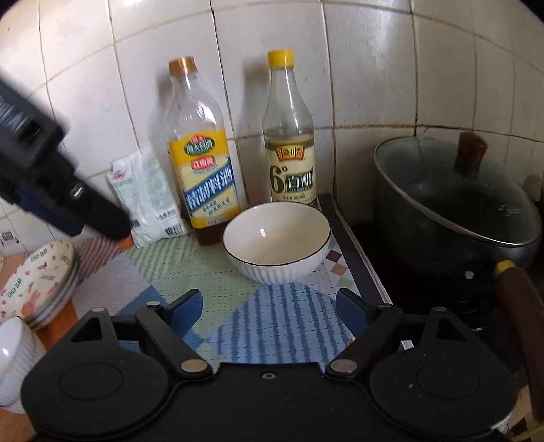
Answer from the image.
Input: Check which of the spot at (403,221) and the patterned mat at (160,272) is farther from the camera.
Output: the patterned mat at (160,272)
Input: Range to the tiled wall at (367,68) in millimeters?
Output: 306 millimeters
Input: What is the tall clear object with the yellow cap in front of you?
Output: a bottle
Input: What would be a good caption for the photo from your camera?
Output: A white bowl sits on a kitchen counter in front of two bottles and a tiled wall, beside a dark lidded pot.
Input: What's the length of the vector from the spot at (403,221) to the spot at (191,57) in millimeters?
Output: 321 millimeters
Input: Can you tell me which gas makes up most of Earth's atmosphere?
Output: nitrogen
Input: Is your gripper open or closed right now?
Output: My gripper is open, with a wide gap between its two black fingers.
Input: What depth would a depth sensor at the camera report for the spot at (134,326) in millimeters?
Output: 79 millimeters
